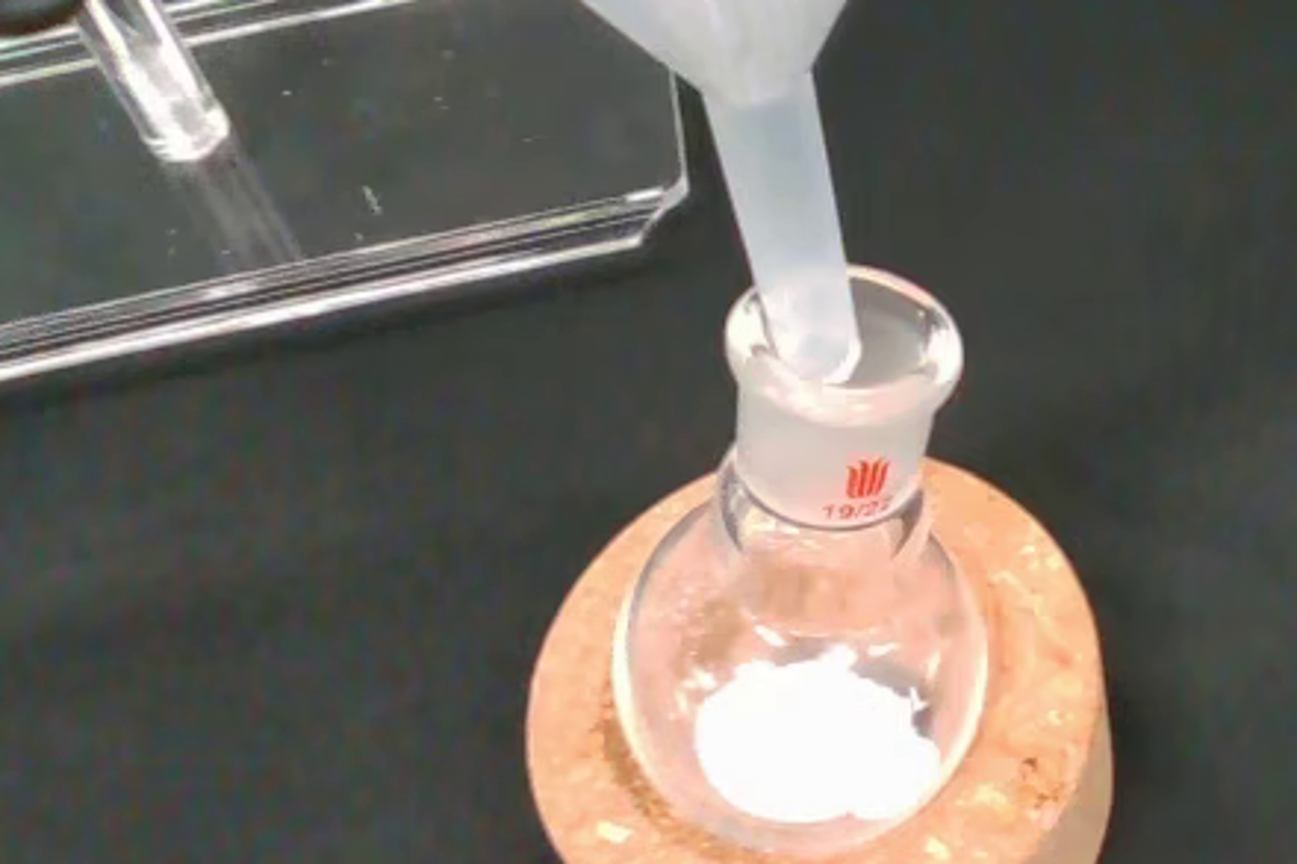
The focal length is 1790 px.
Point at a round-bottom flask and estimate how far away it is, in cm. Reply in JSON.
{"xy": [797, 656], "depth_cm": 22.4}
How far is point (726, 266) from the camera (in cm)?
33.7
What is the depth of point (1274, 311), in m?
0.312
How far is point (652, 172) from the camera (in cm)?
35.2
